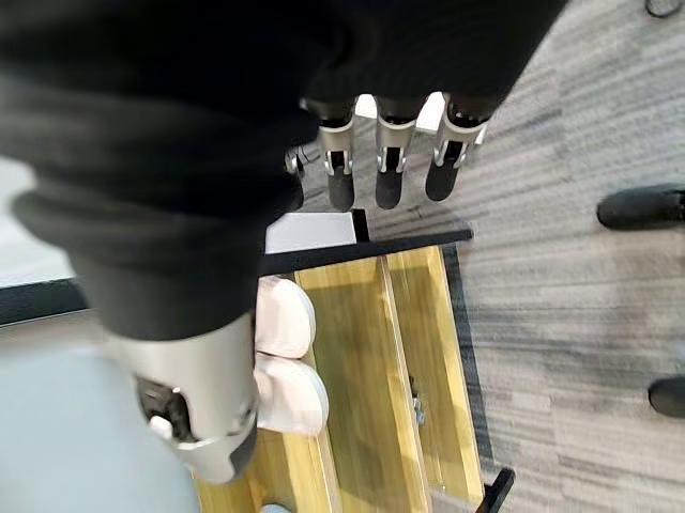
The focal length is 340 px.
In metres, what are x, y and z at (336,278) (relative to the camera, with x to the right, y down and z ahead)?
(0.017, 0.011, 0.600)

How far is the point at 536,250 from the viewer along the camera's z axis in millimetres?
636

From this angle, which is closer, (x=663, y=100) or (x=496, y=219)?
(x=663, y=100)

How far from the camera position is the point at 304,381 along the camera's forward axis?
381mm

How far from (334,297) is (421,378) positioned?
292 mm

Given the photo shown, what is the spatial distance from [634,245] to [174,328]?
70.5 cm

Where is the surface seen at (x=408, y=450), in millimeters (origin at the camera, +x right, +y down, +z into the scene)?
(133, 294, 554)

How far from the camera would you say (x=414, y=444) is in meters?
0.546

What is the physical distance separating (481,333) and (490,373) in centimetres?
8.8

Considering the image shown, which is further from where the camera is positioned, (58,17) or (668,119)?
(668,119)

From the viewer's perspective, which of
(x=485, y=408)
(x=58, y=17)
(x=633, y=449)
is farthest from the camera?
(x=485, y=408)

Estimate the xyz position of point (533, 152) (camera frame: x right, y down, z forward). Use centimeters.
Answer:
(37.6, -21.9, 61.6)

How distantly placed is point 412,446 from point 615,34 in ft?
2.368

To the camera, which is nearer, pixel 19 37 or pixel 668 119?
pixel 19 37

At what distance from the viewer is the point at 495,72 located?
0.067 meters

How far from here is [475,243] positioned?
0.715m

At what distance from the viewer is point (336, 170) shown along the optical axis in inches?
6.58

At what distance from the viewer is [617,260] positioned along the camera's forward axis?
55.4 cm

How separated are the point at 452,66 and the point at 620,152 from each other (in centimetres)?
65.9

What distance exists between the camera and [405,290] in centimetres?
72.6

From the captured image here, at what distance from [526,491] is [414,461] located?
1.175 ft

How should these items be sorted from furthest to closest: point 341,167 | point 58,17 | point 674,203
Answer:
1. point 674,203
2. point 341,167
3. point 58,17

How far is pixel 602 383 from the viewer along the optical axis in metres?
0.590
